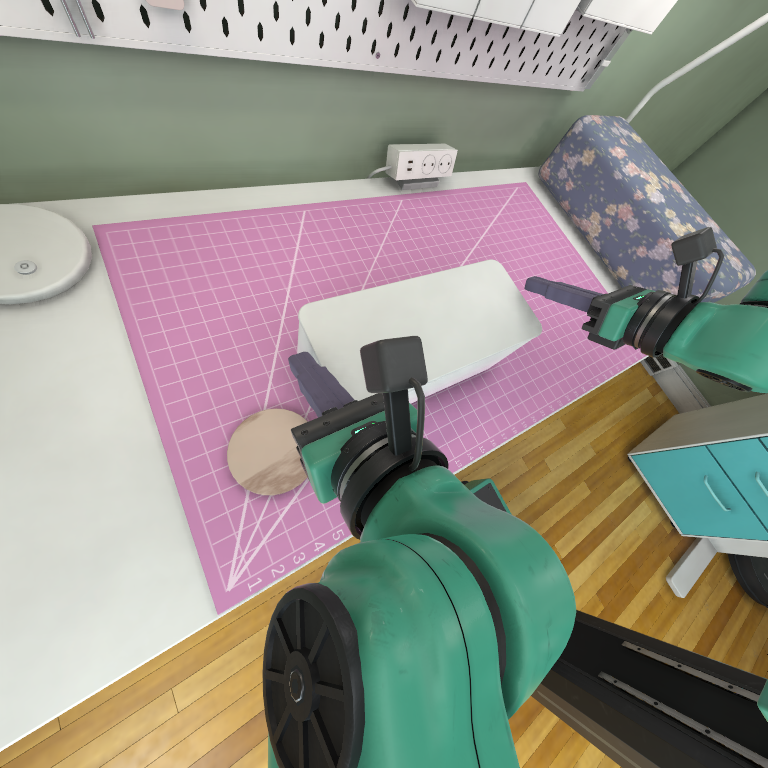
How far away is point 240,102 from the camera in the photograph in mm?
462

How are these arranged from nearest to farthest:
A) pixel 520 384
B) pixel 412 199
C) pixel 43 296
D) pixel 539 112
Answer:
pixel 43 296, pixel 520 384, pixel 412 199, pixel 539 112

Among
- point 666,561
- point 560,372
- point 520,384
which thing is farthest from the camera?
point 666,561

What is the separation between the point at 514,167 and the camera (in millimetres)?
890

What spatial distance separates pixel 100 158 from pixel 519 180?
88.9 cm

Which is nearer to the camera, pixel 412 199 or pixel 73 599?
pixel 73 599

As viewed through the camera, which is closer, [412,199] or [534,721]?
[412,199]

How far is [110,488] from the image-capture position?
33.3 centimetres

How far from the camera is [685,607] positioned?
1.28 m

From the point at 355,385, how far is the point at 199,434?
215 millimetres

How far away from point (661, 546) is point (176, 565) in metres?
1.88

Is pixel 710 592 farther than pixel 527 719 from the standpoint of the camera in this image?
Yes

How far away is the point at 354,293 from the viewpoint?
1.181ft

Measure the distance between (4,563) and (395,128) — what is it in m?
0.86

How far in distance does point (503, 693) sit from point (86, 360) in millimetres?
504

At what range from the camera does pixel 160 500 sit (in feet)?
1.12

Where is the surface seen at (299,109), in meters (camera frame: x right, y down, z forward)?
(-0.142, -0.460, 0.506)

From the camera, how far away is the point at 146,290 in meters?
0.42

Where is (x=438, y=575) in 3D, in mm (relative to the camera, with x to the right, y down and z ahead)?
(17, 58, 92)

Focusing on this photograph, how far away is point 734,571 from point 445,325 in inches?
82.21

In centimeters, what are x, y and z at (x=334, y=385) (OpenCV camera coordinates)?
(-4.1, 0.1, 25.2)

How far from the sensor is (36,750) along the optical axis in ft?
2.21

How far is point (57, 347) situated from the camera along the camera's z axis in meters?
0.37
